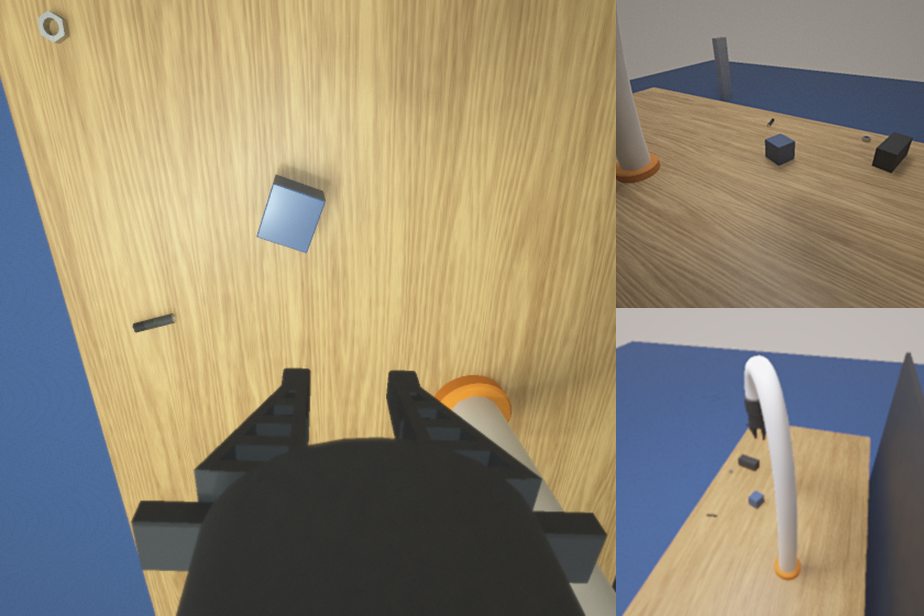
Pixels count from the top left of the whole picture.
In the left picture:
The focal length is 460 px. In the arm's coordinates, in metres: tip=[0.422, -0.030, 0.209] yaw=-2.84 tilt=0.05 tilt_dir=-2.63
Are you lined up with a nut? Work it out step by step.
Nut: pixel (45, 27)
Going straight down, the gripper lands at: (316, 199)
Gap right in the image ≈ -0.220 m
Gap up in the image ≈ 0.129 m
Image right, in the arm's axes = (cos(yaw), sin(yaw)) = (cos(-2.84), sin(-2.84)) = (-0.955, -0.297)
Image up, in the arm's axes = (-sin(yaw), cos(yaw)) = (0.297, -0.955)
Move = gap right · image right + gap up · image up = -0.220 · (-0.955, -0.297) + 0.129 · (0.297, -0.955) = (0.248, -0.058) m
Goal = tip + move = (0.422, -0.030) + (0.248, -0.058) = (0.670, -0.088) m
Length of the move = √(0.248² + (-0.058)²) = 0.255 m
Lined up (within 0.02 m)? 0.255 ≥ 0.02, so no
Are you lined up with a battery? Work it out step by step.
Battery: pixel (154, 322)
Going straight down, the gripper lands at: (316, 199)
Gap right in the image ≈ -0.166 m
Gap up in the image ≈ -0.137 m
Image right, in the arm's axes = (cos(yaw), sin(yaw)) = (cos(-2.84), sin(-2.84)) = (-0.955, -0.297)
Image up, in the arm's axes = (-sin(yaw), cos(yaw)) = (0.297, -0.955)
Move = gap right · image right + gap up · image up = -0.166 · (-0.955, -0.297) + (-0.137) · (0.297, -0.955) = (0.118, 0.180) m
Goal = tip + move = (0.422, -0.030) + (0.118, 0.180) = (0.540, 0.150) m
Length of the move = √(0.118² + 0.180²) = 0.215 m
Lined up (within 0.02 m)? 0.215 ≥ 0.02, so no
